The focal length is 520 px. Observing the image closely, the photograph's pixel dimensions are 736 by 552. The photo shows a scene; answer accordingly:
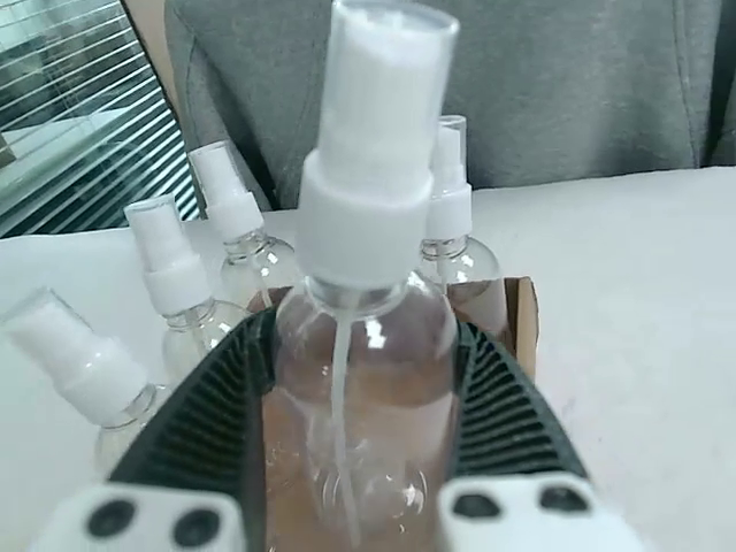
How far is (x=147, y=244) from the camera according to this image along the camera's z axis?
0.212 m

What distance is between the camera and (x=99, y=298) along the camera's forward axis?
1.656ft

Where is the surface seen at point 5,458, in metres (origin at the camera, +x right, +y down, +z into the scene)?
(-0.249, 0.121, 0.343)

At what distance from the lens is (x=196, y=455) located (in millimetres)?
90

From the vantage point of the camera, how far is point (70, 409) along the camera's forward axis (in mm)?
368

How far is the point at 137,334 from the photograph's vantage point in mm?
438

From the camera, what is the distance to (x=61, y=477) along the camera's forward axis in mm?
316

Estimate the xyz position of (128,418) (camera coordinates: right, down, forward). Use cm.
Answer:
(-9.0, 5.1, 18.7)

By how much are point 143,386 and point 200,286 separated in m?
0.050

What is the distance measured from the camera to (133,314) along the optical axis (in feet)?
1.527

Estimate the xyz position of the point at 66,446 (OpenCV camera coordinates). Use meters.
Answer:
(-0.203, 0.111, 0.338)

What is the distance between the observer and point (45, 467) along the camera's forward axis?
32.6cm

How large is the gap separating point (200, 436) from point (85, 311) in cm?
46.9

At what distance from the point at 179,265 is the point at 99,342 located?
0.046m

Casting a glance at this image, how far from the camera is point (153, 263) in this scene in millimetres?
214
